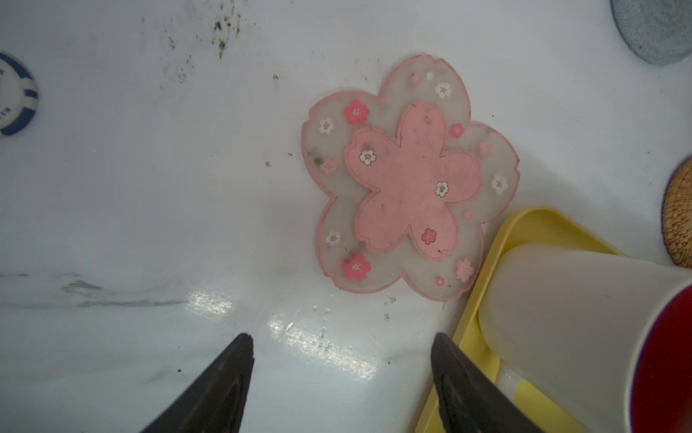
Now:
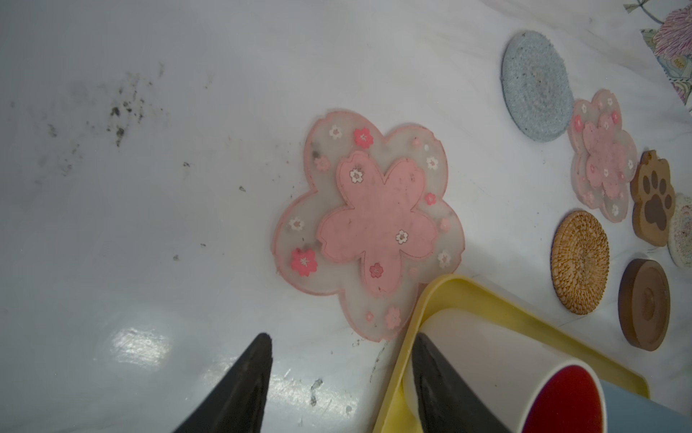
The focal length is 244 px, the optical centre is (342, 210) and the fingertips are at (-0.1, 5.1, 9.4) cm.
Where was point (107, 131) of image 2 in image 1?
[212, 44]
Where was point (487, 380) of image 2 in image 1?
[590, 305]
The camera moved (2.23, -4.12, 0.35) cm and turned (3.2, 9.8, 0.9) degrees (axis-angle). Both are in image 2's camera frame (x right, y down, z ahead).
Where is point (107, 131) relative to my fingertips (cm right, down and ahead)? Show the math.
In image 1: (212, 44)
Lens distortion: small
Without the rotation = (212, 44) rotated by (-3.2, -9.8, -0.9) degrees = (156, 48)
Parallax in y = 48 - 131 = -83 px
Pixels from centre = 48 - 210 = -162 px
Depth = (focal length * move down - pixels from centre * move ahead) / parallax = (244 * (-4.12) - (-162) * 0.35) / (-83) = (-1005.28 - (-56.7)) / (-83) = -948.58 / (-83) = 11.4 cm
Right of the camera: about -11.1 cm
Down from the camera: about -3.5 cm
Offset = (right, down, depth) - fingertips = (-11.1, -3.5, 11.4) - (-0.1, 5.1, 9.4) = (-11.0, -8.6, 2.0) cm
Is that point where the fingertips would close? no
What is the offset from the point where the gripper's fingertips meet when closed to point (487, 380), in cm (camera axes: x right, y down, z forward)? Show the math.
In image 1: (590, 305)
Lens distortion: small
Without the rotation = (590, 305) rotated by (-3.2, -9.8, -0.9) degrees = (522, 303)
Parallax in y = 303 - 380 = -77 px
Pixels from centre = 303 - 210 = 93 px
Depth = (focal length * move down - pixels from centre * move ahead) / parallax = (244 * (-4.12) - 93 * 0.35) / (-77) = (-1005.28 - 32.55) / (-77) = -1037.83 / (-77) = 13.5 cm
Right of the camera: about 8.1 cm
Down from the camera: about 8.8 cm
Offset = (right, down, depth) - fingertips = (8.1, 8.8, 13.5) - (-0.1, 5.1, 9.4) = (8.2, 3.7, 4.1) cm
Is that point where the fingertips would close? no
